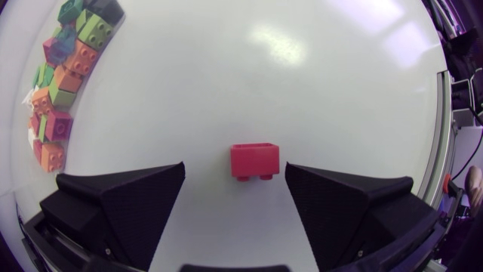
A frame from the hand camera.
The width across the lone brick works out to 0.8 in.
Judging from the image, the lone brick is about 1.3 in long.
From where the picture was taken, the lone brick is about 4.3 in away.
